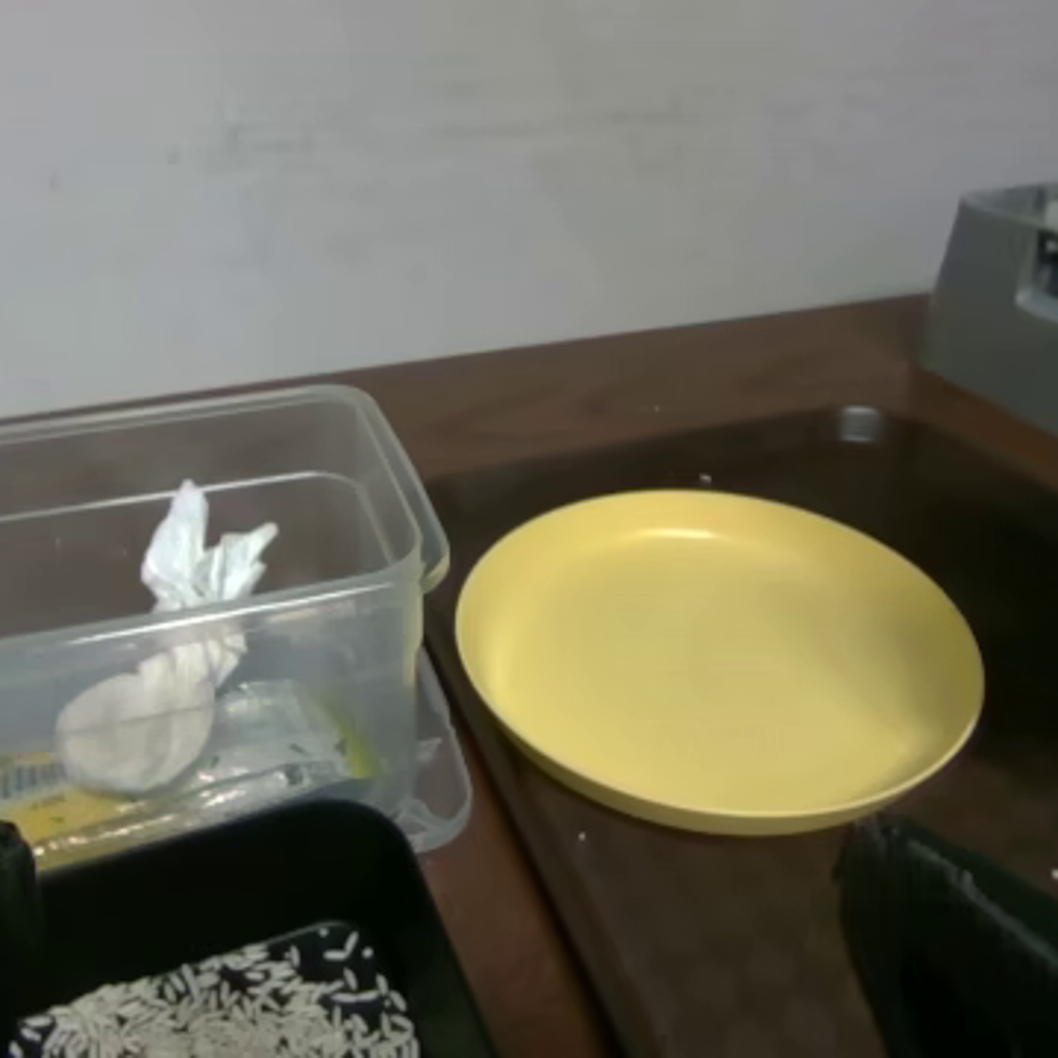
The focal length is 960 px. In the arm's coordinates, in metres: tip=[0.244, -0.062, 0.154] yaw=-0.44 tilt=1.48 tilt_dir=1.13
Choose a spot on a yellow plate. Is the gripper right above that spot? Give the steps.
Yellow plate: at (724, 662)
Where the gripper would land: below the picture
Offset right in the picture ≈ 0.106 m
Offset up in the picture ≈ 0.217 m
Picture right, in the arm's axes = (cos(yaw), sin(yaw)) = (cos(-0.44), sin(-0.44)) = (0.905, -0.426)
Picture up, in the arm's axes = (-sin(yaw), cos(yaw)) = (0.426, 0.905)
Move = offset right · picture right + offset up · picture up = 0.106 · (0.905, -0.426) + 0.217 · (0.426, 0.905) = (0.188, 0.151) m
Target = tip + move = (0.244, -0.062) + (0.188, 0.151) = (0.432, 0.089) m
Length of the move = √(0.188² + 0.151²) = 0.241 m
Lined up (within 0.02 m)? 0.241 ≥ 0.02, so no
